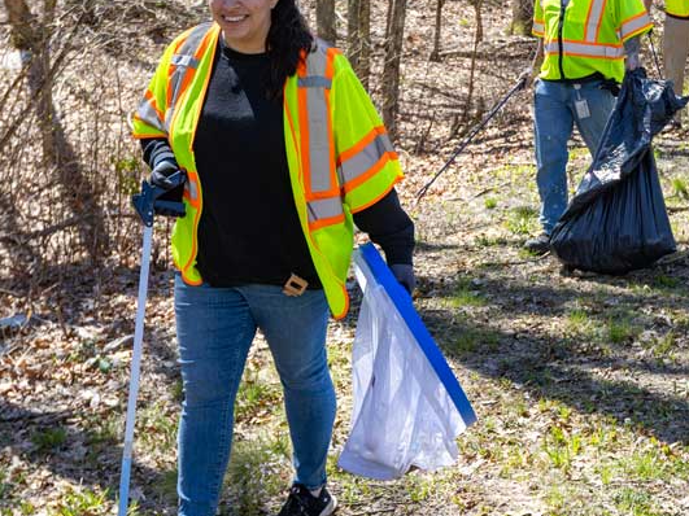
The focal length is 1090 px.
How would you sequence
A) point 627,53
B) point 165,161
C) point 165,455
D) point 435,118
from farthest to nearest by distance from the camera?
point 435,118 > point 627,53 > point 165,455 > point 165,161

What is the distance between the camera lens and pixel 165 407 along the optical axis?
5150 mm

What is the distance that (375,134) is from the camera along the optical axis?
3.34 metres

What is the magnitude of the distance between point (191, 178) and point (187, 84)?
0.28 m

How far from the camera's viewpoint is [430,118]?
11.7 meters

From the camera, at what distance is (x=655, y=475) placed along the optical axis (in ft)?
13.4

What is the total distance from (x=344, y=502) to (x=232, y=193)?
143cm

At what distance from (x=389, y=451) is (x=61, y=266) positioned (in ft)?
14.1

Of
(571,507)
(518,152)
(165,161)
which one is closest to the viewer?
(165,161)

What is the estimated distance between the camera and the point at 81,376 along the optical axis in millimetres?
5735

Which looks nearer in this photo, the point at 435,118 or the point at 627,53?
the point at 627,53

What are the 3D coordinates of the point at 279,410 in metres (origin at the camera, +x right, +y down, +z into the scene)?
(-0.28, 0.68, 4.96)

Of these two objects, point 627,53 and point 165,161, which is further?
point 627,53

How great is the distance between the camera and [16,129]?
7310 millimetres

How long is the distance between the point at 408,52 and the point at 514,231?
7758 mm

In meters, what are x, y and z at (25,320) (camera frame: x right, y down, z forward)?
(-1.80, 0.35, 6.43)

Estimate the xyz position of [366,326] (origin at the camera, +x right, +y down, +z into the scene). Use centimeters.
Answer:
(7, 22, 363)

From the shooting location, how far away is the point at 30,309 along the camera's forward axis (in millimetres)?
6607

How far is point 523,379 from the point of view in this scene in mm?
5015

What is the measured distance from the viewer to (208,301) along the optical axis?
336 centimetres

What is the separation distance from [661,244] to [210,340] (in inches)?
126

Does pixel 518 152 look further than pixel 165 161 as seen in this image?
Yes

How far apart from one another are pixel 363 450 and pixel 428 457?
225 mm
